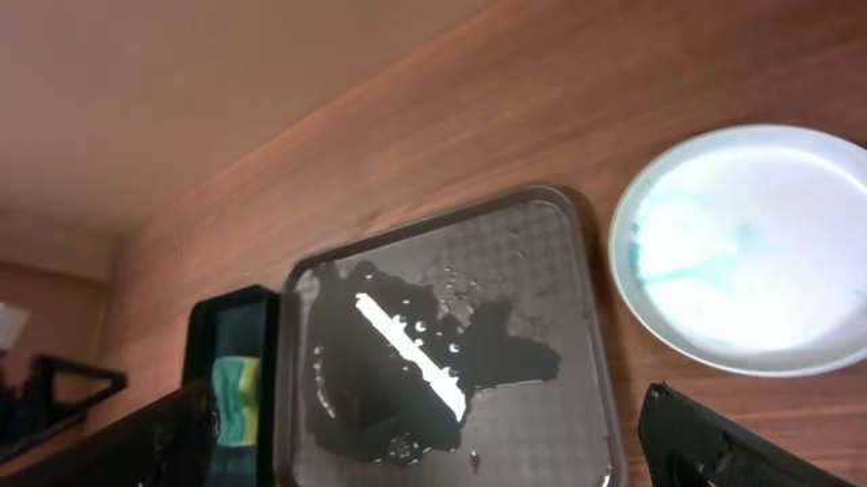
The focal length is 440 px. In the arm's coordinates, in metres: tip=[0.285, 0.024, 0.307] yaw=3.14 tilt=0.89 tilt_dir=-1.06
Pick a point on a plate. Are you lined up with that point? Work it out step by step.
Plate: pixel (738, 236)
Going straight down, the gripper lands at: (635, 391)
Error right in the picture ≈ 0.091 m
Error up in the picture ≈ 0.114 m
Picture right, in the arm's axes = (cos(yaw), sin(yaw)) = (cos(3.14), sin(3.14)) = (-1.000, 0.002)
Picture up, in the arm's axes = (-sin(yaw), cos(yaw)) = (-0.002, -1.000)
Move = error right * picture right + error up * picture up = 0.091 * (-1.000, 0.002) + 0.114 * (-0.002, -1.000) = (-0.091, -0.114) m
Goal = tip + move = (0.285, 0.024) + (-0.091, -0.114) = (0.194, -0.090) m
Distance to move = sqrt((-0.091)^2 + (-0.114)^2) = 0.146 m
Lined up (within 0.02 m)? 0.146 >= 0.02, so no
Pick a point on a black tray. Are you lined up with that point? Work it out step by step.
Black tray: pixel (539, 433)
Going straight down, the gripper lands at: (635, 391)
Error right in the picture ≈ -0.081 m
Error up in the picture ≈ -0.035 m
Picture right, in the arm's axes = (cos(yaw), sin(yaw)) = (cos(3.14), sin(3.14)) = (-1.000, 0.002)
Picture up, in the arm's axes = (-sin(yaw), cos(yaw)) = (-0.002, -1.000)
Move = error right * picture right + error up * picture up = -0.081 * (-1.000, 0.002) + (-0.035) * (-0.002, -1.000) = (0.081, 0.035) m
Goal = tip + move = (0.285, 0.024) + (0.081, 0.035) = (0.366, 0.059) m
Distance to move = sqrt(0.081^2 + 0.035^2) = 0.088 m
Lined up (within 0.02 m)? 0.088 >= 0.02, so no
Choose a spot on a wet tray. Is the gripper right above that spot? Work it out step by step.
Wet tray: pixel (443, 383)
Going straight down, the gripper lands at: (635, 391)
Error right in the picture ≈ -0.179 m
Error up in the picture ≈ 0.007 m
Picture right, in the arm's axes = (cos(yaw), sin(yaw)) = (cos(3.14), sin(3.14)) = (-1.000, 0.002)
Picture up, in the arm's axes = (-sin(yaw), cos(yaw)) = (-0.002, -1.000)
Move = error right * picture right + error up * picture up = -0.179 * (-1.000, 0.002) + 0.007 * (-0.002, -1.000) = (0.179, -0.007) m
Goal = tip + move = (0.285, 0.024) + (0.179, -0.007) = (0.464, 0.017) m
Distance to move = sqrt(0.179^2 + (-0.007)^2) = 0.179 m
Lined up (within 0.02 m)? 0.179 >= 0.02, so no
